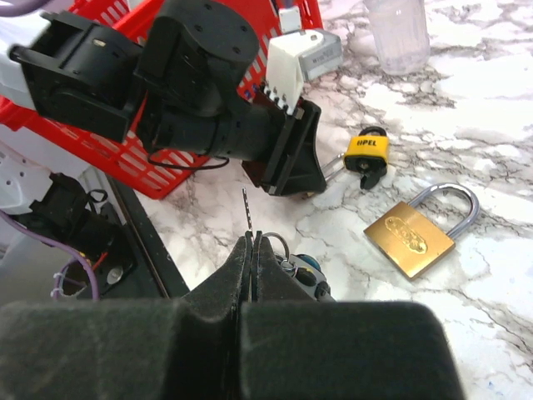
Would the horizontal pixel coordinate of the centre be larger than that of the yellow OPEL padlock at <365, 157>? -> no
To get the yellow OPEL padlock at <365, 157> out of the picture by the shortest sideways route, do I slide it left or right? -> right
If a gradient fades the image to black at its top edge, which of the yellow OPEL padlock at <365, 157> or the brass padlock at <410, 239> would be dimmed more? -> the yellow OPEL padlock
